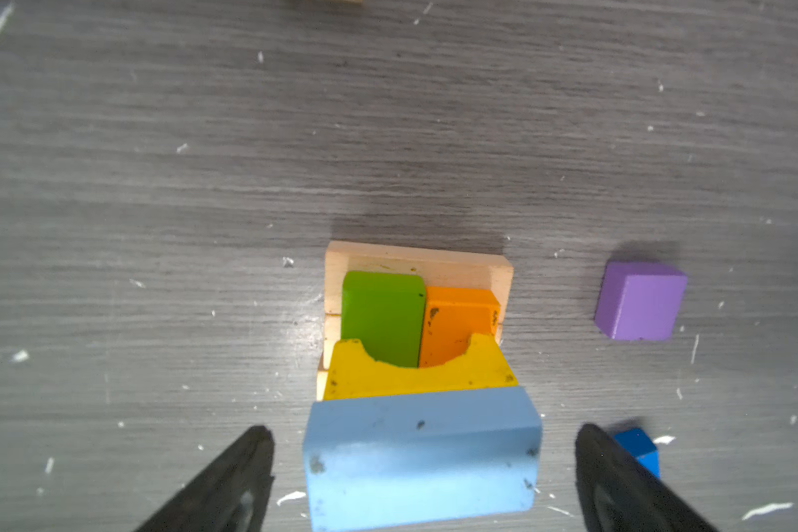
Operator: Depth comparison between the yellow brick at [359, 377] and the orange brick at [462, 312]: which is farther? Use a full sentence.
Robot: Of the pair the yellow brick at [359, 377] and the orange brick at [462, 312], the one farther out is the orange brick.
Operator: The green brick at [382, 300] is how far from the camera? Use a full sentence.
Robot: Measured from the camera, the green brick at [382, 300] is 0.118m away.
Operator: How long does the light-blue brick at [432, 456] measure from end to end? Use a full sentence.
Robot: Taking its longest dimension, the light-blue brick at [432, 456] measures about 0.059m.
